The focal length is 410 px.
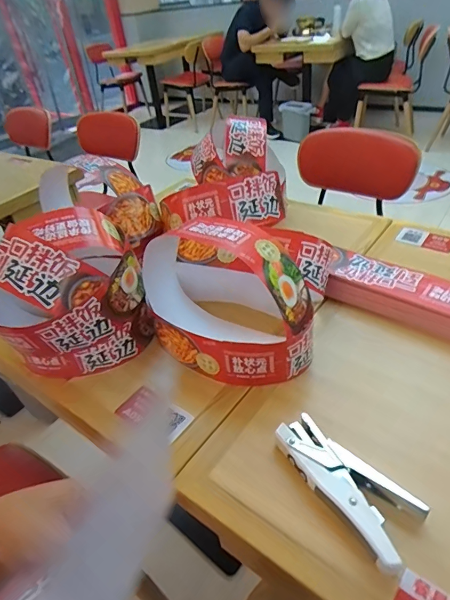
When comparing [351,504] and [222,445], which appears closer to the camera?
[351,504]

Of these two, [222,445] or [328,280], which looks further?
[328,280]

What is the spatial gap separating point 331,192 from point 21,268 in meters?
1.098

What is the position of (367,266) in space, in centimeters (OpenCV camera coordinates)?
(23.6, -5.5, 67.8)

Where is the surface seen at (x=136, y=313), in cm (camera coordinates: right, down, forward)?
(-12.8, 2.0, 59.2)

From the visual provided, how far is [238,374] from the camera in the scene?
1.786ft

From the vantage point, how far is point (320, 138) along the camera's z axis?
1251mm

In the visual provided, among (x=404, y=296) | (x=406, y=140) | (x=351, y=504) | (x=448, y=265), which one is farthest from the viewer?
(x=406, y=140)

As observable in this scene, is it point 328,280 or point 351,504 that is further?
point 328,280

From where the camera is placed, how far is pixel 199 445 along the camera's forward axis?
1.629 ft

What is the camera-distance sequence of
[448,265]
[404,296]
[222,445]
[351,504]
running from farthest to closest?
[448,265] > [404,296] > [222,445] > [351,504]

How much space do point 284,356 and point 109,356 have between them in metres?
0.255

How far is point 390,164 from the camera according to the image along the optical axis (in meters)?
1.173

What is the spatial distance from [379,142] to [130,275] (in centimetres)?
92.1

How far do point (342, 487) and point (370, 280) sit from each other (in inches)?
13.56

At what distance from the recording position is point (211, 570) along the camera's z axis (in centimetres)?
102.0

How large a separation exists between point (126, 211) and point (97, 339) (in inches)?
9.31

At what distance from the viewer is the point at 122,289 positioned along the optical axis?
0.561m

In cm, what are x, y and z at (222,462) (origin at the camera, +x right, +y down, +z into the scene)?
(-0.3, 18.8, 47.4)

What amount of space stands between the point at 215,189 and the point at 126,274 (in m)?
0.204

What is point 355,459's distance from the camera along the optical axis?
43.6 centimetres

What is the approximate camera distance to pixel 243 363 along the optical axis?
1.743 ft

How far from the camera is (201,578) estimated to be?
1015mm
